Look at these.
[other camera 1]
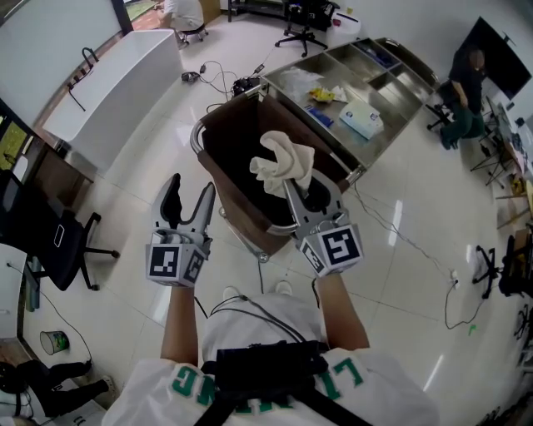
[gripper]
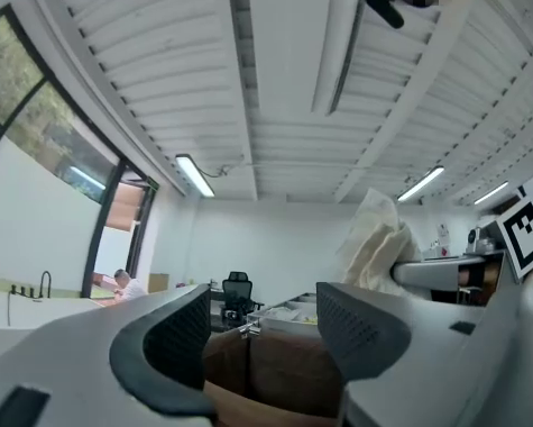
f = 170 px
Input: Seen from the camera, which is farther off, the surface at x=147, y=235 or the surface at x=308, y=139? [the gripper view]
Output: The surface at x=147, y=235 lies farther out.
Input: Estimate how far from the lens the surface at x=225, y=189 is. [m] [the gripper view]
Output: It's about 3.73 m away.
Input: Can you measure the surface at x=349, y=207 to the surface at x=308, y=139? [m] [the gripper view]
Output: I'd say 2.43 m.
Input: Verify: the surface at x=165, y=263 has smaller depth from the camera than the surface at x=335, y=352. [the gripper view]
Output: no
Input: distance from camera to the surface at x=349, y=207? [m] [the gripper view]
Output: Looks like 3.96 m.
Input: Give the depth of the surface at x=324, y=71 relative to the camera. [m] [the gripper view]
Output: 1.12 m.
